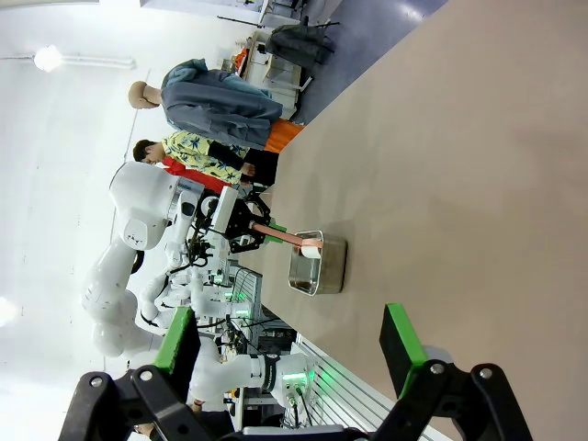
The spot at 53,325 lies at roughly 3.663 m from the camera.
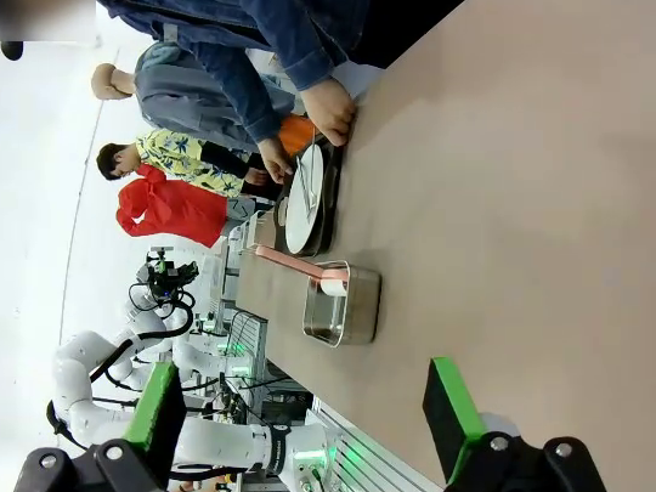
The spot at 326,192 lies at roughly 0.891 m from the camera.
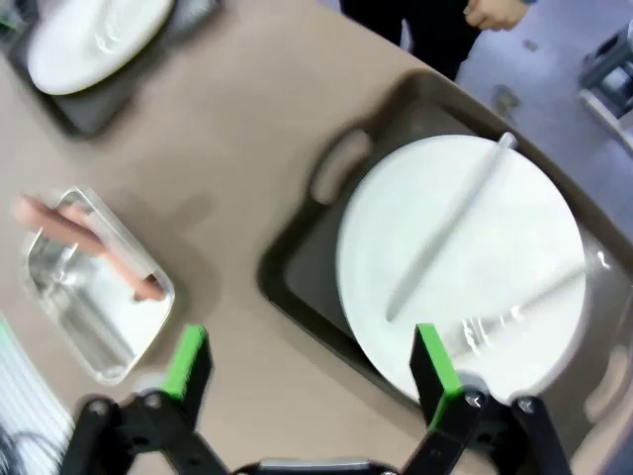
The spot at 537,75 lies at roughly 1.241 m from the camera.
